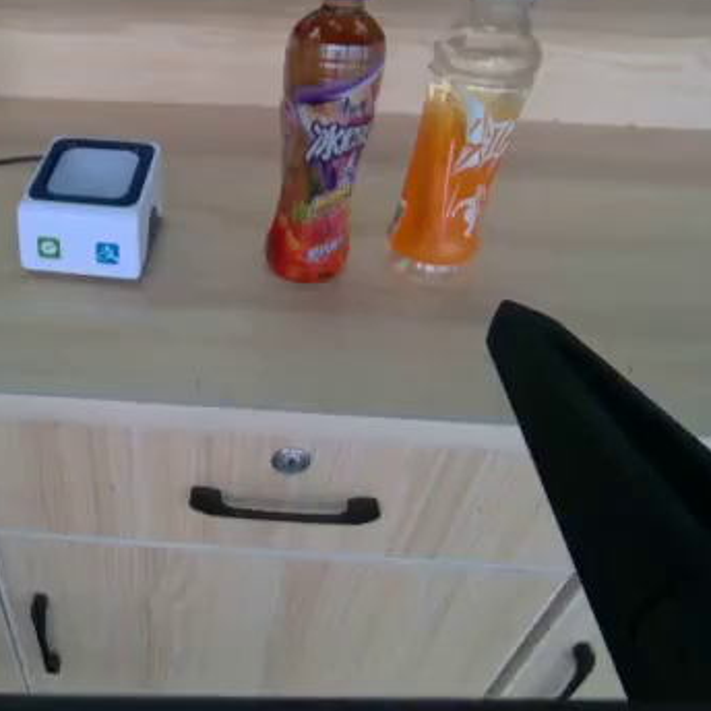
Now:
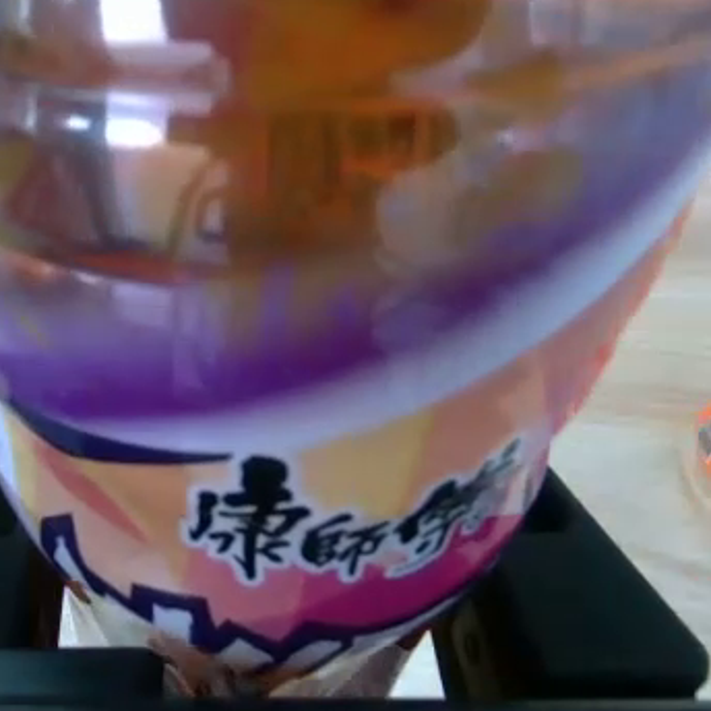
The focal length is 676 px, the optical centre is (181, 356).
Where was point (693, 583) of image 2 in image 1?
[383, 298]
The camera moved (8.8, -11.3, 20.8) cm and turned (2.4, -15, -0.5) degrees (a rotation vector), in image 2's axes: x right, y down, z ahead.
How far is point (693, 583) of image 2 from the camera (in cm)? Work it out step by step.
Same point in image 1: (383, 298)
Lens distortion: too large to triangulate
Depth by eye ≈ 26.4 cm
